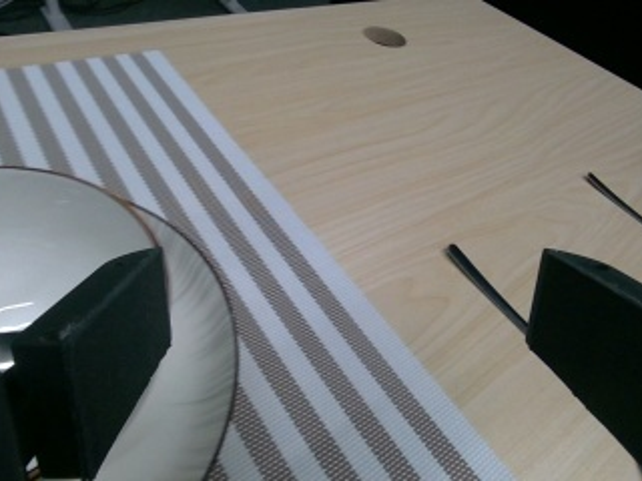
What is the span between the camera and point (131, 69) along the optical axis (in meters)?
0.346

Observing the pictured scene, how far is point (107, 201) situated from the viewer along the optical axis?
0.157m

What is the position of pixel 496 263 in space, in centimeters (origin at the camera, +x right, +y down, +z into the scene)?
(11.3, 1.5, 28.2)

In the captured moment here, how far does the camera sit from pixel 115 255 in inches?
6.19

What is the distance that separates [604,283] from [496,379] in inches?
6.55

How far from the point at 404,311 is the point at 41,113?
0.272 meters

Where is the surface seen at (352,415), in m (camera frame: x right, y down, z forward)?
(0.014, 0.080, 0.198)

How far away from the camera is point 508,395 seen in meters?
0.221

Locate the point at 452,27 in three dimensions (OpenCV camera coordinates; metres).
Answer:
(0.163, -0.265, 0.542)

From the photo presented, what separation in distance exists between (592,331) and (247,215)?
210 millimetres

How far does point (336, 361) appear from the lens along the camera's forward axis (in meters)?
0.213

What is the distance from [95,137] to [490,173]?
0.957ft

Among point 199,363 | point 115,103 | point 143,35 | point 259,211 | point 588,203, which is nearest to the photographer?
point 199,363

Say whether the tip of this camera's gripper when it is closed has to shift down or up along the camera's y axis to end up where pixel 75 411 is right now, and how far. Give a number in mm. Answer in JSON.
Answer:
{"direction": "down", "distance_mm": 17}

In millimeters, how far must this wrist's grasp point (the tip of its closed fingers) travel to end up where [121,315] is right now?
58

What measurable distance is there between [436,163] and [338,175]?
0.086 meters

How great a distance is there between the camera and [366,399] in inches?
8.03

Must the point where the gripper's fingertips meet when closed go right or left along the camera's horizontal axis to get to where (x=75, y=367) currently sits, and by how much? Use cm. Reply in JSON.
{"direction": "left", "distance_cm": 4.2}

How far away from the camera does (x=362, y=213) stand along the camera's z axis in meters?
0.287

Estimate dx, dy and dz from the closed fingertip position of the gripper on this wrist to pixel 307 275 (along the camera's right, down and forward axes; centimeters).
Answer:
(-1.4, 1.2, 13.1)

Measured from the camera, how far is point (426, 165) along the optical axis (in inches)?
13.27

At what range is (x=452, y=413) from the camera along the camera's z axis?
208 mm

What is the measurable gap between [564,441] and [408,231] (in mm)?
141

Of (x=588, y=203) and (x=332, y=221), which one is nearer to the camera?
(x=332, y=221)

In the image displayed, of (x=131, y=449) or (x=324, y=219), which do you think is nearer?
(x=131, y=449)

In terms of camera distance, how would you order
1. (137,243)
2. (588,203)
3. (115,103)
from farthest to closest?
(588,203)
(115,103)
(137,243)

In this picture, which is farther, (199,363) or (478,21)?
(478,21)
